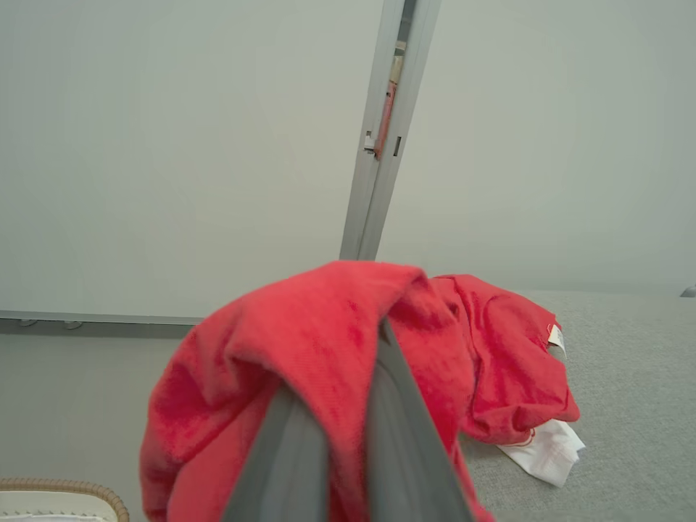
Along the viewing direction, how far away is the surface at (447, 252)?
Somewhere near 780mm.
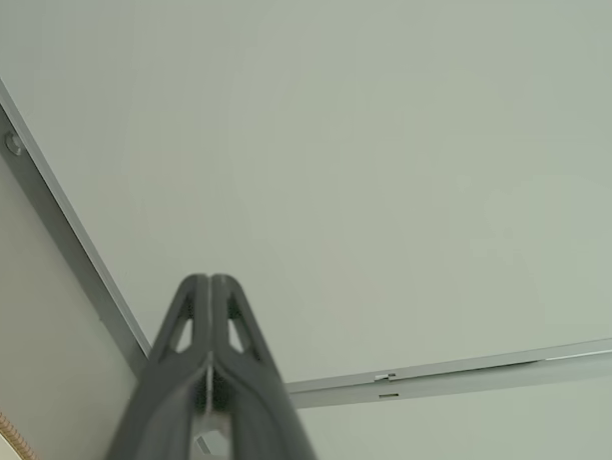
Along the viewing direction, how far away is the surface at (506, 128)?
Somewhere near 721mm.
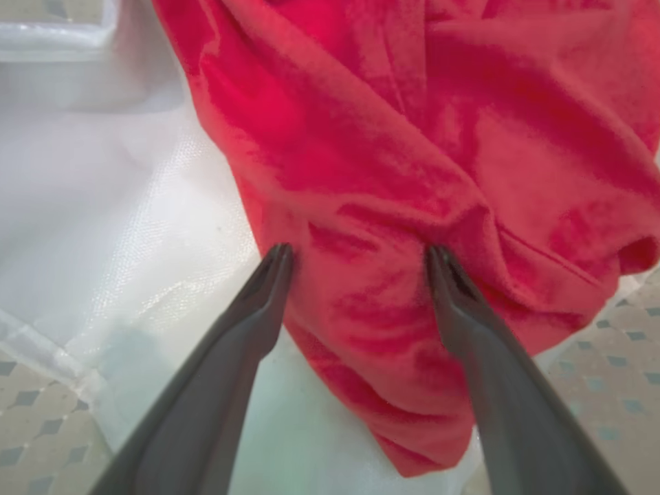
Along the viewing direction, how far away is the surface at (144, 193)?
Somewhere near 164mm.
